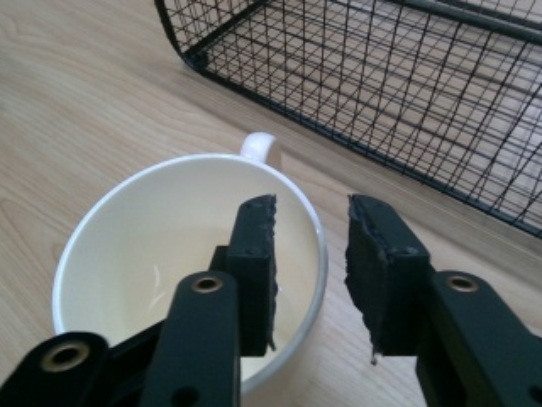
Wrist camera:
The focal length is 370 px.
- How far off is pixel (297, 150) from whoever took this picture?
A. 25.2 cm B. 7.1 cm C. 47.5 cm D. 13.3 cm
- A.
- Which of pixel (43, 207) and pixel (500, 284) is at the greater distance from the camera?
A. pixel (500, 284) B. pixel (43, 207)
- B.
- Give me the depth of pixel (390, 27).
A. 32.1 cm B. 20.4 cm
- A.
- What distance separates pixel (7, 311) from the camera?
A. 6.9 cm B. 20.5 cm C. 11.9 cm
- B.
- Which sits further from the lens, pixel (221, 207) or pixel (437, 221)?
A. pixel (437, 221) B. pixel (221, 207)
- A.
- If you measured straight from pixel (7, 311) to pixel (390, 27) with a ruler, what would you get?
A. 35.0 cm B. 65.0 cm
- A.
